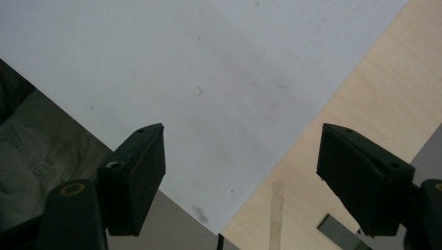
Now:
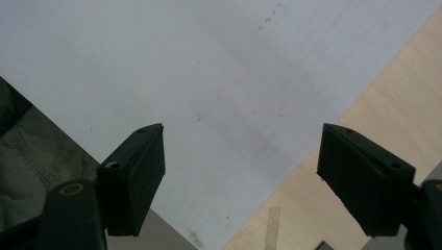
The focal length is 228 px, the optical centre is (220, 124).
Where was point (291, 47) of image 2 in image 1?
[288, 20]
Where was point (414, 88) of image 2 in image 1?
[405, 59]
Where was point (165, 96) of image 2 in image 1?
[165, 70]
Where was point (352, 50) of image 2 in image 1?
[346, 22]
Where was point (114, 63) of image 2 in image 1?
[113, 39]
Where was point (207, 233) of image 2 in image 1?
[212, 208]
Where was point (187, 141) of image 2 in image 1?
[189, 114]
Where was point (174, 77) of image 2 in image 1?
[174, 52]
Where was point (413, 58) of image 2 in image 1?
[403, 32]
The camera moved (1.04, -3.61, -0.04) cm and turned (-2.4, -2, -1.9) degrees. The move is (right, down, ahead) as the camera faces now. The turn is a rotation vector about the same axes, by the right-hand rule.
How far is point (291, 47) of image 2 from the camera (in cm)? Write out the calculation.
In image 1: (288, 20)
Lens distortion: small
Without the rotation = (288, 20) rotated by (2.4, 2, 1.9) degrees = (302, 9)
Parallax in y = 9 - 47 = -38 px
Pixels from centre = 9 - 124 = -115 px
Depth = (focal length × move down - pixels from centre × move ahead) / parallax = (228 × (-3.61) - (-115) × (-0.04)) / (-38) = (-823.08 - 4.6) / (-38) = -827.68 / (-38) = 21.8 cm
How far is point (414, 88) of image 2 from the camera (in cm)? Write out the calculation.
In image 1: (405, 59)
Lens distortion: small
Without the rotation = (405, 59) rotated by (2.4, 2, 1.9) degrees = (423, 53)
Parallax in y = 53 - 88 = -35 px
Pixels from centre = 53 - 124 = -71 px
Depth = (focal length × move down - pixels from centre × move ahead) / parallax = (228 × (-3.61) - (-71) × (-0.04)) / (-35) = (-823.08 - 2.84) / (-35) = -825.92 / (-35) = 23.6 cm
